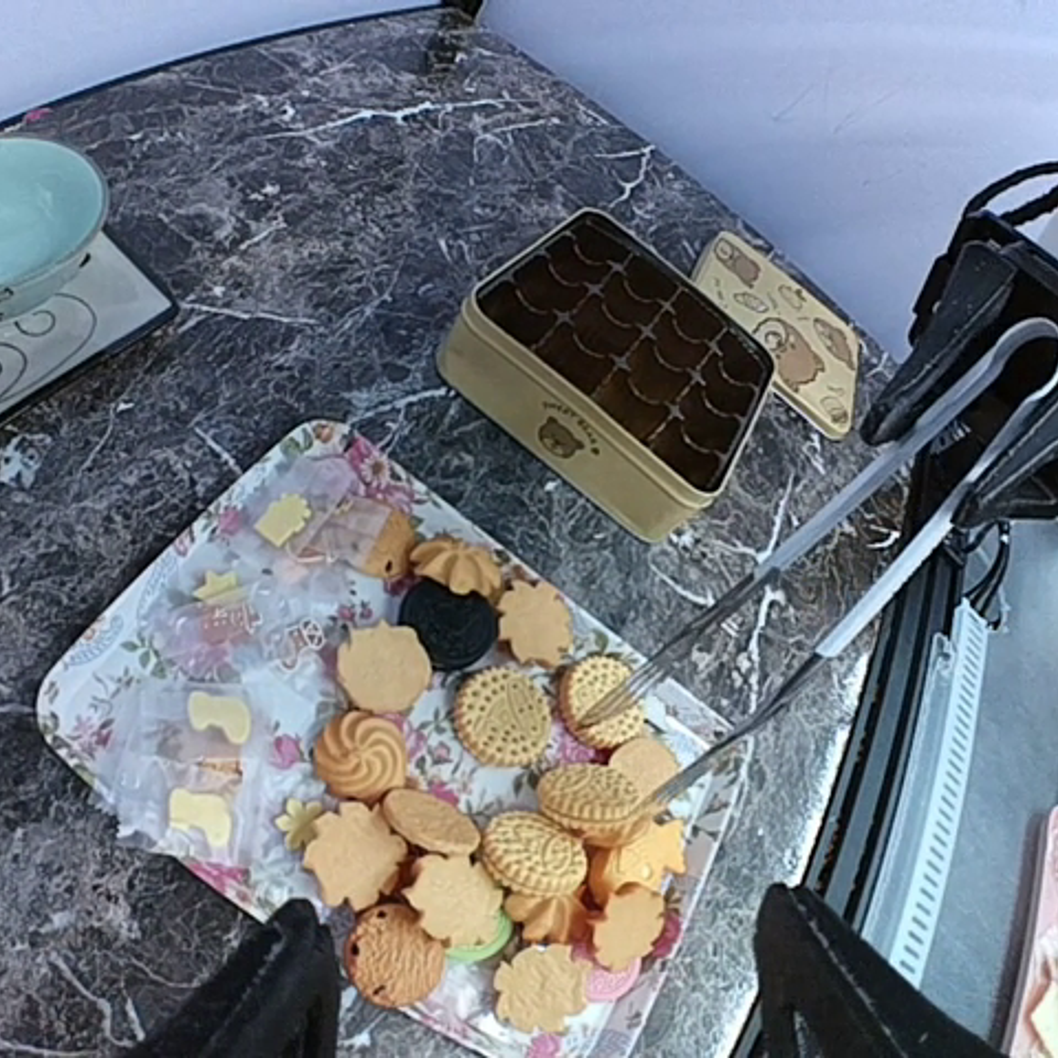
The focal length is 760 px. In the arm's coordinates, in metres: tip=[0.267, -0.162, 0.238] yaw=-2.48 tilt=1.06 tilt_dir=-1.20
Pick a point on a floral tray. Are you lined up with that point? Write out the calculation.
Floral tray: pixel (82, 699)
Where the gripper would land if lowered straight down: (292, 943)
Offset right in the picture ≈ -0.099 m
Offset up in the picture ≈ 0.083 m
Picture right, in the arm's axes = (cos(yaw), sin(yaw)) = (cos(-2.48), sin(-2.48)) = (-0.789, -0.614)
Picture up, in the arm's axes = (-sin(yaw), cos(yaw)) = (0.614, -0.789)
Move = offset right · picture right + offset up · picture up = -0.099 · (-0.789, -0.614) + 0.083 · (0.614, -0.789) = (0.129, -0.005) m
Target = tip + move = (0.267, -0.162) + (0.129, -0.005) = (0.396, -0.167) m
Distance to move = √(0.129² + (-0.005)²) = 0.129 m
Lined up (within 0.02 m)? 0.129 ≥ 0.02, so no
